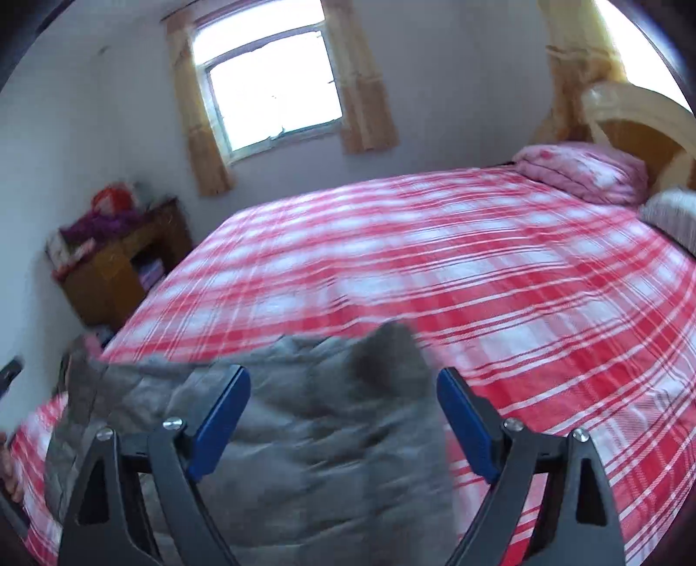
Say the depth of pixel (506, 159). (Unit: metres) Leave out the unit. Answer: 1.644
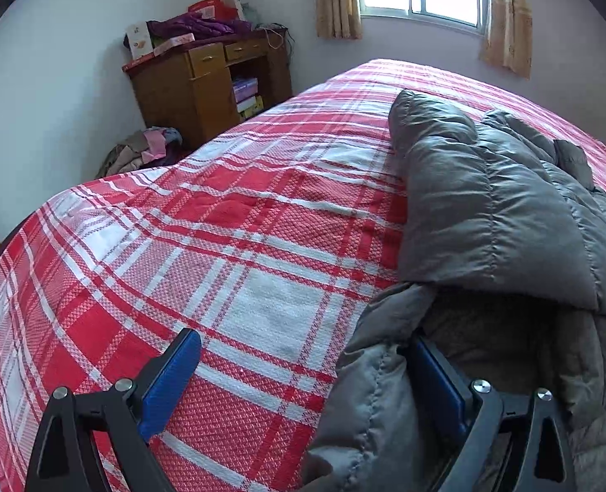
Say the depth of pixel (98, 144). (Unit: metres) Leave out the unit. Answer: 1.060
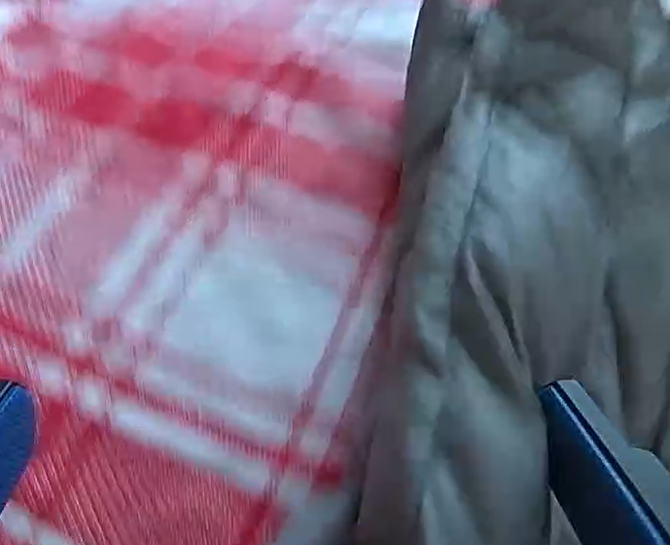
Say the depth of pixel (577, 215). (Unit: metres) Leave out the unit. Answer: 0.148
